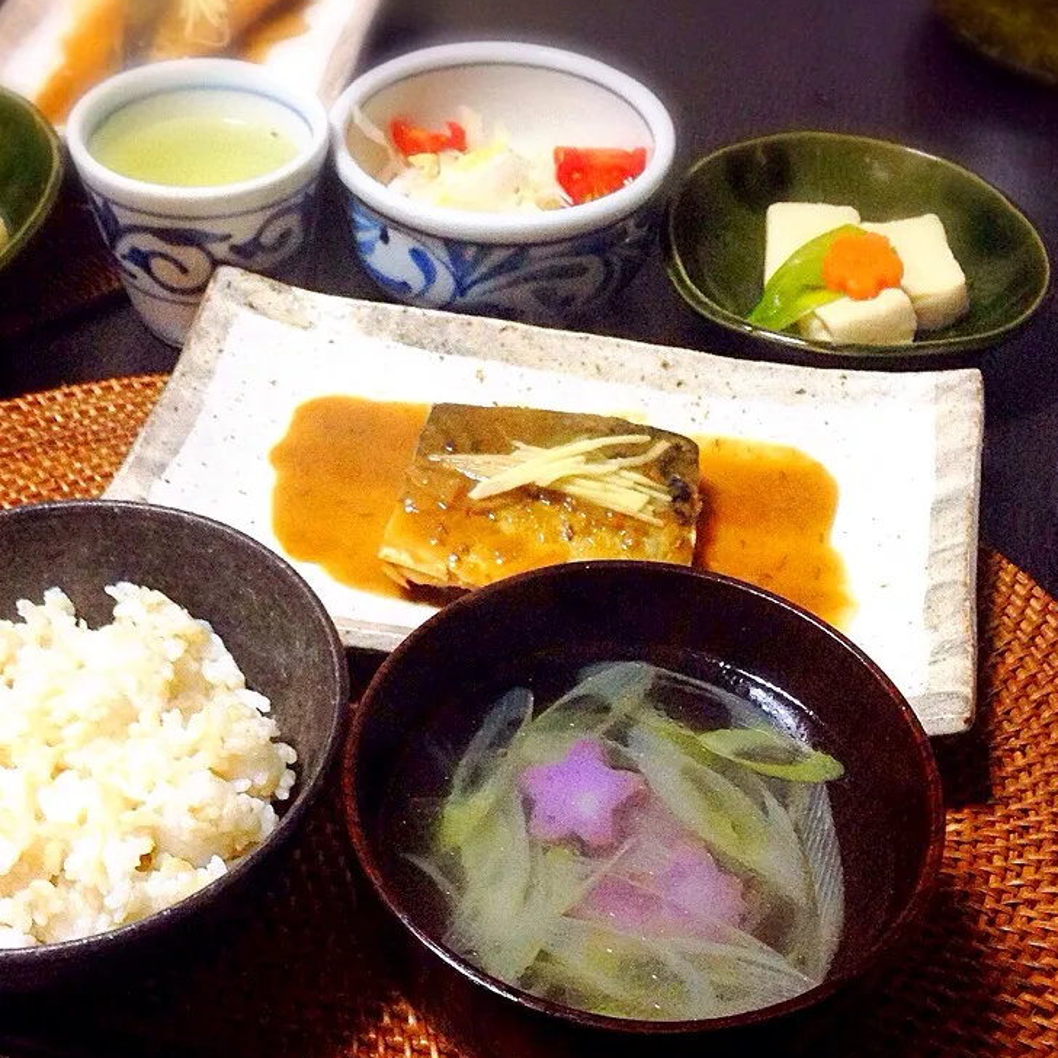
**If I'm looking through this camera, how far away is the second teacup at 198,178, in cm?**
58 cm

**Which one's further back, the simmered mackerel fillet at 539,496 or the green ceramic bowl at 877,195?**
the green ceramic bowl

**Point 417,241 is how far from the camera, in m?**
0.55 m

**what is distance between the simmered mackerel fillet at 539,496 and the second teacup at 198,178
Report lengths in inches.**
6 in

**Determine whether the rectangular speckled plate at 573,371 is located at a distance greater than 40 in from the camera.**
no

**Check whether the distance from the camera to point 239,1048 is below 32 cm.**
no

